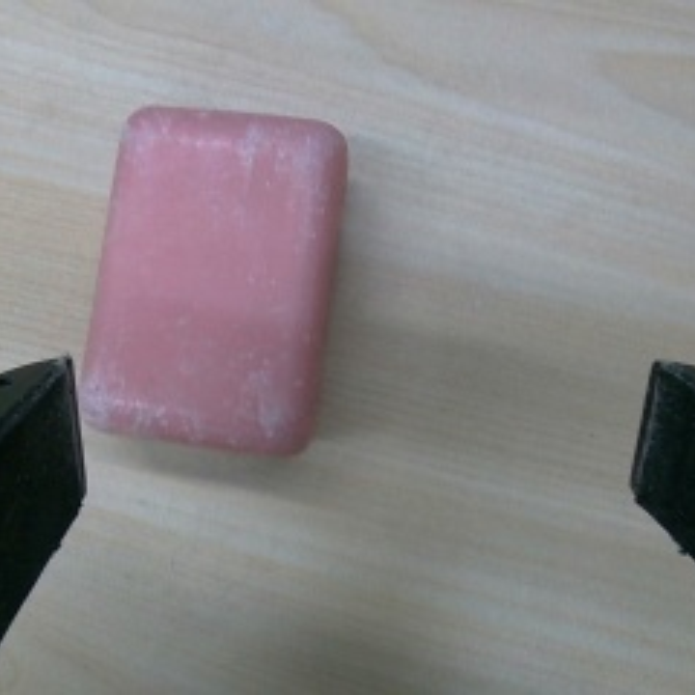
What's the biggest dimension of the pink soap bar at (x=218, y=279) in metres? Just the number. 0.075
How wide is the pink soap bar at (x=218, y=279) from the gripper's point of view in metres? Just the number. 0.053
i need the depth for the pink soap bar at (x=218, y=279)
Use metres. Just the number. 0.138
